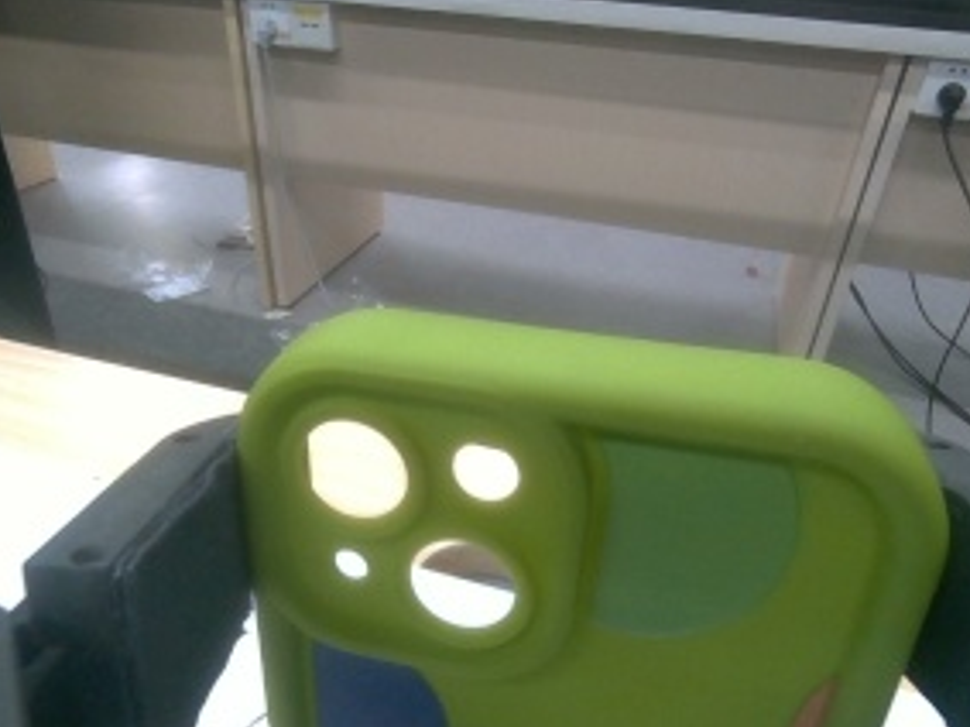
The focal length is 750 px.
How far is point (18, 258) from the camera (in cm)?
125.2
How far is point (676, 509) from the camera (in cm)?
8.0
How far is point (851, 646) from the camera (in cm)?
8.0
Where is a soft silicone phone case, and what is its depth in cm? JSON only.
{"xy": [598, 550], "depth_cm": 8.3}
